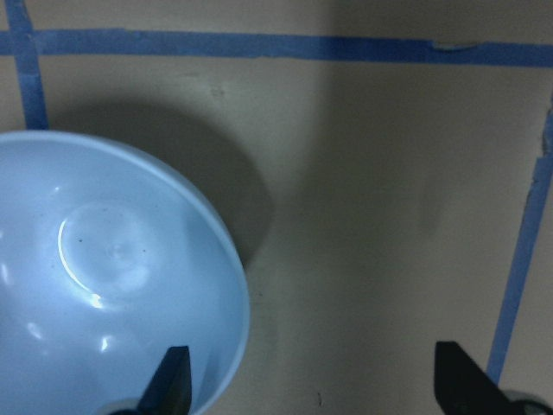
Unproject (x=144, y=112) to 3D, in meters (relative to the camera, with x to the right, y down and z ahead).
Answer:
(-0.057, -0.040, 0.169)

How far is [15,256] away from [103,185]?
54 millimetres

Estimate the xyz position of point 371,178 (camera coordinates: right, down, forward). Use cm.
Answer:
(4.2, -1.3, 18.4)

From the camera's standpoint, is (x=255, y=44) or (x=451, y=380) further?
(x=255, y=44)

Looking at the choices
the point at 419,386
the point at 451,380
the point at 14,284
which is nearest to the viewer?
the point at 451,380

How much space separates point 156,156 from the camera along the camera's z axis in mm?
175

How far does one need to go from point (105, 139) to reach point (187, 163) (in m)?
0.035

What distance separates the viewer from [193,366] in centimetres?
18.4

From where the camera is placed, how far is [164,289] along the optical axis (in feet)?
0.639

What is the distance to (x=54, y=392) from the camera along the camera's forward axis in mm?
182

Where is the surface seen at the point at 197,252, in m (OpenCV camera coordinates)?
(-0.038, 0.021, 0.184)

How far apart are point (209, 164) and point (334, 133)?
57mm

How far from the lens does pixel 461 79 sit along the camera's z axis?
0.170m

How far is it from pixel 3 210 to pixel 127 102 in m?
0.069

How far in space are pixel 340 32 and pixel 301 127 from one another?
4.1 centimetres

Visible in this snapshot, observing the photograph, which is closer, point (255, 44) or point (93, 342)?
point (255, 44)

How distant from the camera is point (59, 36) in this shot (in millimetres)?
157

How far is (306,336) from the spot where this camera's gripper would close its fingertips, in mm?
53

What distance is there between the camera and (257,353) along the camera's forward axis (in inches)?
8.47

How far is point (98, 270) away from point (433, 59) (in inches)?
7.05

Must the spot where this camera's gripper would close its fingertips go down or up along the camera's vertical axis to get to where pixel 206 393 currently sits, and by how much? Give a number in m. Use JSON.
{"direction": "down", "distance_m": 0.021}

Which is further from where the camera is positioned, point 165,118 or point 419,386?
point 419,386

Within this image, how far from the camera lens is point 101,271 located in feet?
0.632

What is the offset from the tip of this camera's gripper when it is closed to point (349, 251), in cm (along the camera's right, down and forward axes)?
(2.2, -3.7, 3.6)

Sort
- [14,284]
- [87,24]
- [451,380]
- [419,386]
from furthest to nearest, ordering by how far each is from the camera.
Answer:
[419,386] > [14,284] > [87,24] > [451,380]

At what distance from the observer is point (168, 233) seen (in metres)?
0.185

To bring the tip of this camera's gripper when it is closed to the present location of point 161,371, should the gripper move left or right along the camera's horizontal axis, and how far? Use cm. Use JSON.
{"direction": "left", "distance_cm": 4.9}
